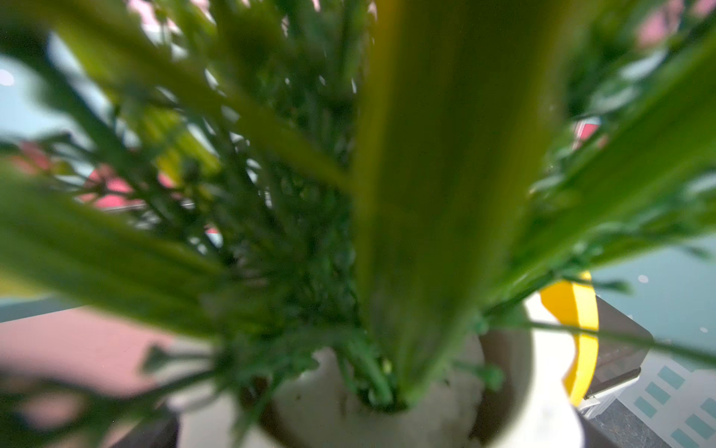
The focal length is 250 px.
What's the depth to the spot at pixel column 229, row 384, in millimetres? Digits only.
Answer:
63
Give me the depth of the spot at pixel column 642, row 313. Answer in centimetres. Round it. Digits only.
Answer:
52
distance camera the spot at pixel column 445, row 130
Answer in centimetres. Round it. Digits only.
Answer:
4
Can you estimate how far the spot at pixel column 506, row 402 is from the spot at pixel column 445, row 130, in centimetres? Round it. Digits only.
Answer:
7
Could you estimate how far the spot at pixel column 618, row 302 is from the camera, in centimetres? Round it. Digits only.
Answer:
55
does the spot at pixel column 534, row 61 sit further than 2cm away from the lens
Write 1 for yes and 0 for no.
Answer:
1
